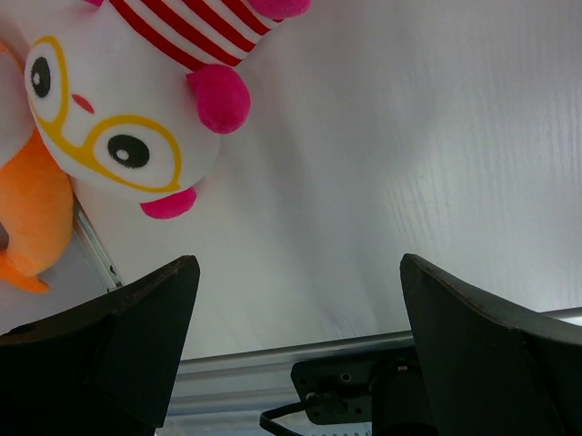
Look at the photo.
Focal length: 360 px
Of the spot at pixel (x=97, y=378) and the spot at pixel (x=423, y=390), the one in front from the camera's view is the spot at pixel (x=97, y=378).
From the camera's viewpoint, the closer of the spot at pixel (x=454, y=215) and the spot at pixel (x=363, y=339) is the spot at pixel (x=454, y=215).
From the lens, the spot at pixel (x=175, y=420) is about 38 cm away.
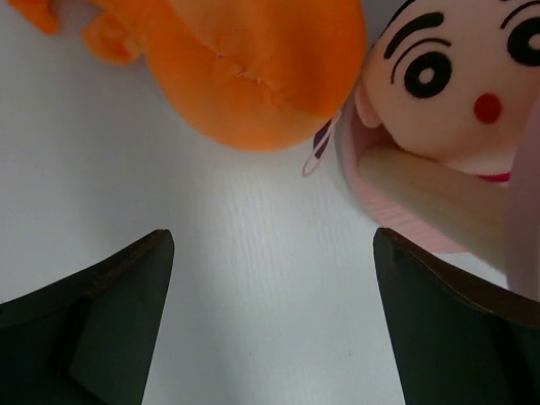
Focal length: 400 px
Of the spot at pixel (x=206, y=215) and the spot at pixel (x=462, y=218), the one in front from the camera's view is the spot at pixel (x=462, y=218).
From the camera's viewpoint, the closer of the spot at pixel (x=349, y=246) and the spot at pixel (x=386, y=122) is the spot at pixel (x=386, y=122).
From the lens, the spot at pixel (x=199, y=197) is about 29 cm away.
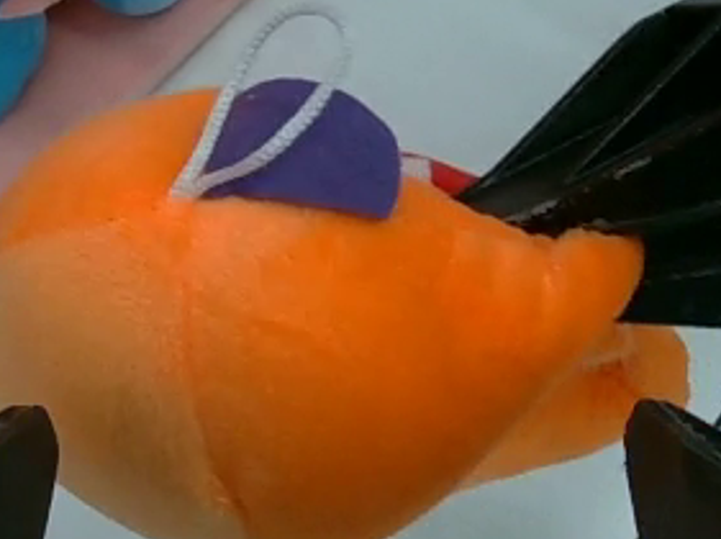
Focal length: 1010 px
Of the spot at pixel (x=673, y=530) and the spot at pixel (x=106, y=275), the one in front from the camera's view is the spot at pixel (x=673, y=530).
From the lens, the spot at pixel (x=717, y=424) is about 54 cm away.
